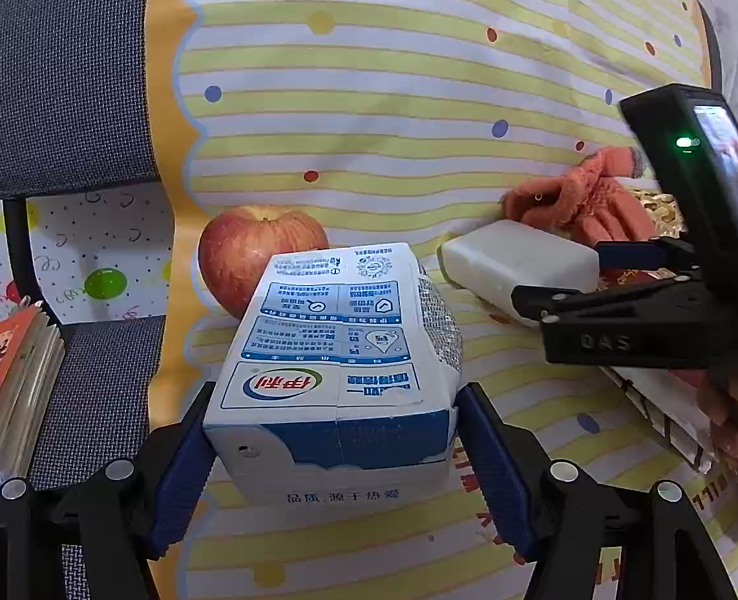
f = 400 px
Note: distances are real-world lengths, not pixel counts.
For the log: distance between the spot at pixel [161, 108] and the spot at pixel [47, 518]? Approx. 210 millimetres
Report the depth value at the spot at pixel [534, 59]. Approx. 230 millimetres
Guess how far the spot at pixel [47, 518] is from the lens. Approx. 54 millimetres
Does the gap between the lens and the spot at pixel [506, 0] exceed 300 millimetres? (yes/no) No
